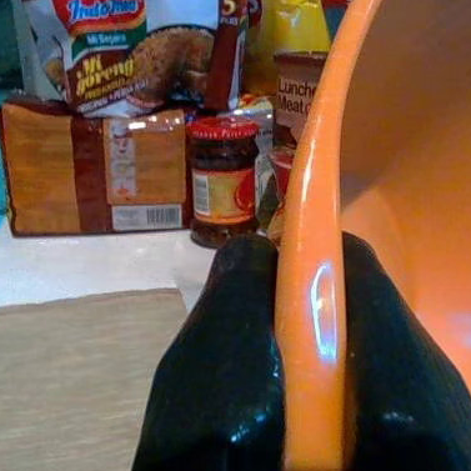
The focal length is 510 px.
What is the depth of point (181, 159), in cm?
45.1
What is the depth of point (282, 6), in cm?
45.3
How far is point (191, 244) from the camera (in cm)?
45.5
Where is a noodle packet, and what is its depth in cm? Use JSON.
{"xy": [141, 21], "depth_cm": 41.6}
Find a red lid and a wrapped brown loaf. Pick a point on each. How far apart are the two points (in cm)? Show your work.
Red lid: pixel (223, 129), depth ≈ 42.0 cm
Wrapped brown loaf: pixel (90, 173), depth ≈ 44.6 cm
Difference across the image ≈ 12.2 cm
Depth difference = 44.6 - 42.0 = 2.6 cm
Total distance = sqrt(difference across the image^2 + depth difference^2) = sqrt(12.2^2 + 2.6^2) = 12.5 cm
